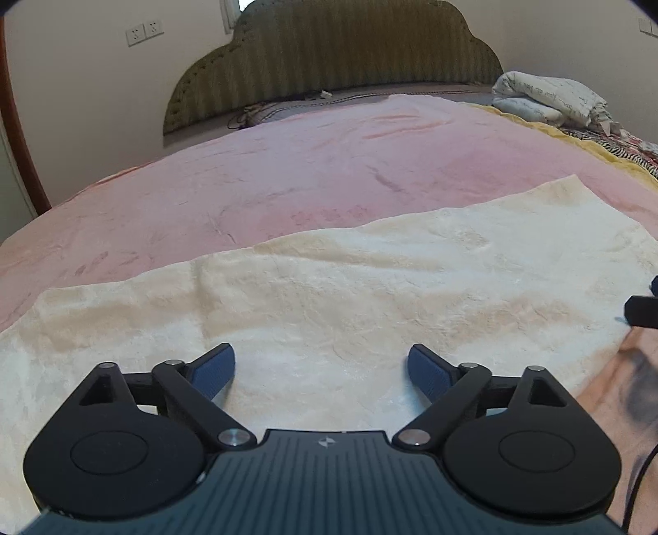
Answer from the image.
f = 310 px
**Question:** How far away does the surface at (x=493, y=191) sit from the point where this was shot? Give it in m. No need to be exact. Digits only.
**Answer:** 0.28

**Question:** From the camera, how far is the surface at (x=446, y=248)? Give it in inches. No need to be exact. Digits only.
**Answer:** 8

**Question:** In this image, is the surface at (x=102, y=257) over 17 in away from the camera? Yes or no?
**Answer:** No

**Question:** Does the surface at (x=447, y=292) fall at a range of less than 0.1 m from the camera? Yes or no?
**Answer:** No

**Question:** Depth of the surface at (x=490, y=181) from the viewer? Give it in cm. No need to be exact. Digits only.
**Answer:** 29

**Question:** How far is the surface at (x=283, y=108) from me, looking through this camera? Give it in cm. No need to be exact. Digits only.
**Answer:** 101

